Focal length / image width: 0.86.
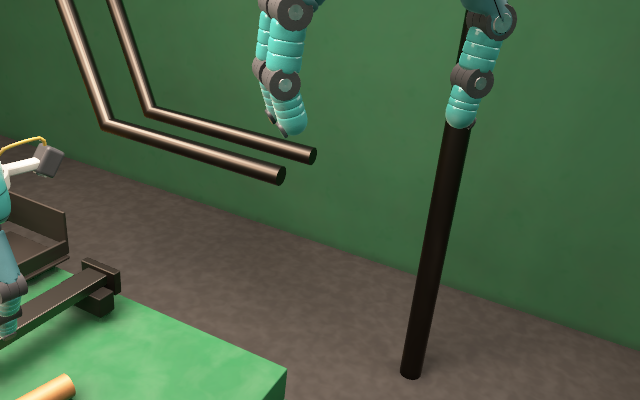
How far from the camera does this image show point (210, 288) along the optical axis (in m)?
2.069

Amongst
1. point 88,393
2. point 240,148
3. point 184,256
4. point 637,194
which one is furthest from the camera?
point 240,148

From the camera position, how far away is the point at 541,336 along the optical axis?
2.019 meters

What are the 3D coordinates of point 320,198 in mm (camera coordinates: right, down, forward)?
(2, -6, 2380)

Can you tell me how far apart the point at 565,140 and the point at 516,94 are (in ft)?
0.740

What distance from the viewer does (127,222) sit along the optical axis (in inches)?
96.39

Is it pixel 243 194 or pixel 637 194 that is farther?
pixel 243 194

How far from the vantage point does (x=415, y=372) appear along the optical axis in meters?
1.731

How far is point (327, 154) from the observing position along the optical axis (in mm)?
2290

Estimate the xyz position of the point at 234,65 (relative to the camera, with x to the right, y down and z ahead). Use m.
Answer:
(-0.362, -0.570, 2.340)

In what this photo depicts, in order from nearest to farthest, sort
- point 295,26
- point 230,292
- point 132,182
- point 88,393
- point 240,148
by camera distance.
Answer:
point 295,26
point 88,393
point 230,292
point 240,148
point 132,182

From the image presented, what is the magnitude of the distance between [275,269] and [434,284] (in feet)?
2.681

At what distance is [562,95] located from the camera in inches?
71.66

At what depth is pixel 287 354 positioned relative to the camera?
1789 mm

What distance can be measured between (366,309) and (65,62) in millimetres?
1957

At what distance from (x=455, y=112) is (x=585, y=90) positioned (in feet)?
5.524

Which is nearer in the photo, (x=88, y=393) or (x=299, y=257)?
(x=88, y=393)

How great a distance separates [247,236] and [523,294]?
1.169 m

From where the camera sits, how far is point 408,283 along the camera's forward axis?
2244mm

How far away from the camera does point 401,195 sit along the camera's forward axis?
2.205 m

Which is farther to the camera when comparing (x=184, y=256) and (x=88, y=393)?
(x=184, y=256)

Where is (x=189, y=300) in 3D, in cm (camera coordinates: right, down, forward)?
(-47.1, 36.2, 199.0)

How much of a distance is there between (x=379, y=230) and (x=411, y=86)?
0.616 metres
